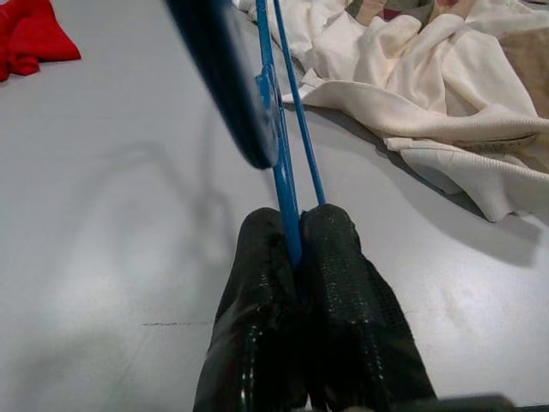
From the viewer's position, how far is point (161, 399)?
0.365ft

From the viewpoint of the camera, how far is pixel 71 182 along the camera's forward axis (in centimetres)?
16.2

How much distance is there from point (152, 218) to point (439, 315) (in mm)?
138

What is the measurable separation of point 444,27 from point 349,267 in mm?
263

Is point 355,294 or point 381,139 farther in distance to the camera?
point 381,139

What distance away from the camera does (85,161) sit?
0.173m

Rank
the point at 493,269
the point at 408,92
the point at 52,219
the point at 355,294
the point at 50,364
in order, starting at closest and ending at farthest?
the point at 355,294 → the point at 50,364 → the point at 52,219 → the point at 493,269 → the point at 408,92

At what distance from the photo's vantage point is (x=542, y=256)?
7.94 inches

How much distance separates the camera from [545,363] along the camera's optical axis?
0.485ft

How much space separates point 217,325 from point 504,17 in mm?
364

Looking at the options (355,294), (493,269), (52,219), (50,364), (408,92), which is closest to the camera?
(355,294)

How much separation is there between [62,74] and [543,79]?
1.079 ft

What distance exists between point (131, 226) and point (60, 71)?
0.502ft

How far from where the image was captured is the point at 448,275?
17.3 centimetres

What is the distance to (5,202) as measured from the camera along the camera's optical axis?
14.8cm

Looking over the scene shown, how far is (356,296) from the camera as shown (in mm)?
61

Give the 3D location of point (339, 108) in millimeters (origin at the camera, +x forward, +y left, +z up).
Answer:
(262, -49, 71)

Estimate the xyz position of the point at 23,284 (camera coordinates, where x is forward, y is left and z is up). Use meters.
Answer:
(0.127, 0.094, -0.031)

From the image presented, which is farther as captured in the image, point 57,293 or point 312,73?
point 312,73

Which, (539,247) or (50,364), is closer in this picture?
(50,364)

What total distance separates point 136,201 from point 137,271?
0.039 meters

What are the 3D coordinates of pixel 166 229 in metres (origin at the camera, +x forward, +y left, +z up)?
(0.158, 0.049, -0.013)

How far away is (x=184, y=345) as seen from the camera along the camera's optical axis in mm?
125
